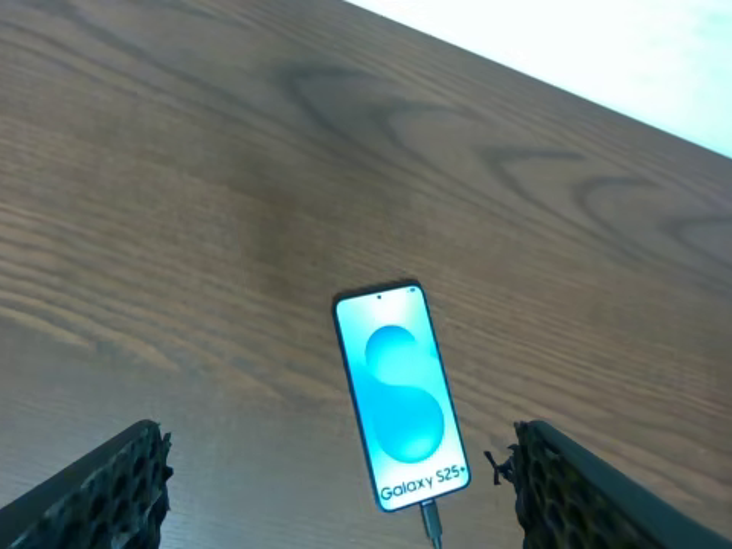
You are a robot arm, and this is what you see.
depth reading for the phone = 37.8 cm.
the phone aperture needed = 7.2 cm.
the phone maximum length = 15.9 cm.
